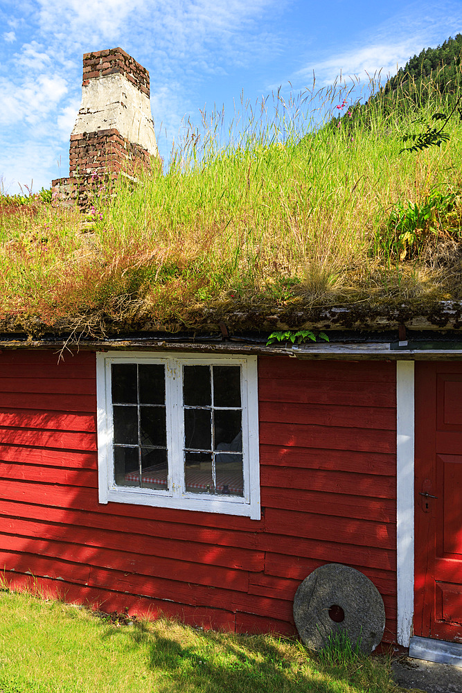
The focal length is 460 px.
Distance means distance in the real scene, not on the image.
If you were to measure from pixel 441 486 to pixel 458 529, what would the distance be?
334 mm

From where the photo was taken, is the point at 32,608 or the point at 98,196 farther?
the point at 98,196

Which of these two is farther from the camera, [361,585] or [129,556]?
[129,556]

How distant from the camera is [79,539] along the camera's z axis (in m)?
4.83

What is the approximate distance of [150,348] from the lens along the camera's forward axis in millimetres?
4191

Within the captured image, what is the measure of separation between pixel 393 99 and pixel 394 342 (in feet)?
14.0

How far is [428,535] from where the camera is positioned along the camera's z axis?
3605mm

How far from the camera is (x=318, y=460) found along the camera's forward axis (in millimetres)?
3902

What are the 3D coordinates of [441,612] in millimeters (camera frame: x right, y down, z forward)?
(1621, 2045, 3568)

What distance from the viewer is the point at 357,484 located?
12.4 ft

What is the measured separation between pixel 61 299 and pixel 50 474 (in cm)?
194

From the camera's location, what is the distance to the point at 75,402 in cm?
485

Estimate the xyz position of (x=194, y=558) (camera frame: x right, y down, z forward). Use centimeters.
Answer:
(-34, 196, 429)

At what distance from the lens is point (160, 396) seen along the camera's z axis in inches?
186

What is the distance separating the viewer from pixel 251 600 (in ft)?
13.4

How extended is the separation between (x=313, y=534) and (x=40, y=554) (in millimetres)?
3082

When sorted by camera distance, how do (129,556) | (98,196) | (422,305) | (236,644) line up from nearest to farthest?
(422,305) < (236,644) < (129,556) < (98,196)

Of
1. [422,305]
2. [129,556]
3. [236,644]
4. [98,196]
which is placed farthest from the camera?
[98,196]

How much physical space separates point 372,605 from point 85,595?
2930 mm

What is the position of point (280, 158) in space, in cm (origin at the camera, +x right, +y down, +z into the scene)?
(59, -224, 552)

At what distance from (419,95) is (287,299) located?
4749 mm

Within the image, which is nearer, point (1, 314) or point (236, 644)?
point (236, 644)

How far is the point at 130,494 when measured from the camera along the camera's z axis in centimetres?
456
